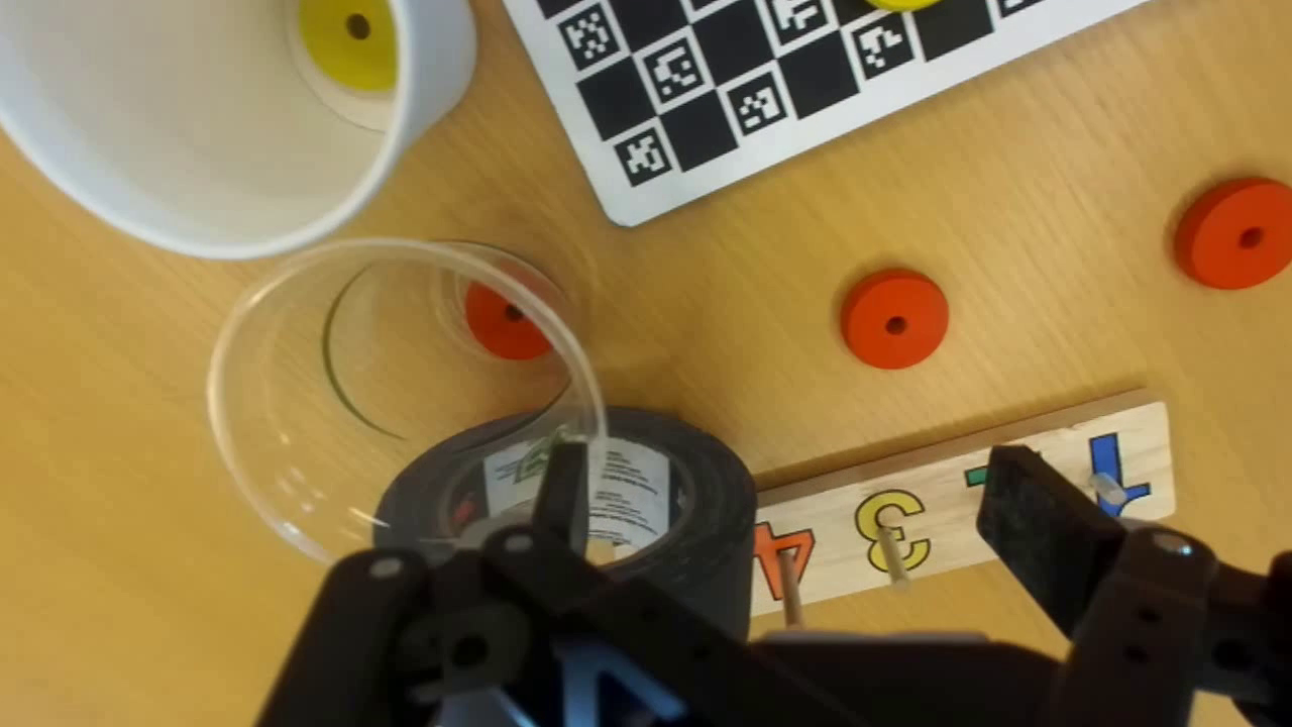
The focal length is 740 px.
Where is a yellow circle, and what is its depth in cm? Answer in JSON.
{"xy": [360, 38], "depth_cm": 23.0}
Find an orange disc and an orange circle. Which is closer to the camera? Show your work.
Orange disc: at (1235, 225), depth: about 24.3 cm
Orange circle: at (500, 324), depth: about 26.9 cm
Compare the depths: 24.3 < 26.9
Closer: orange disc
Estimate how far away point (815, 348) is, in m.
0.279
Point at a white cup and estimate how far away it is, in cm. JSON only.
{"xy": [173, 112], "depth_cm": 18.8}
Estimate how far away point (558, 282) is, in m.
0.273
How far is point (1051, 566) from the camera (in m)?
0.133
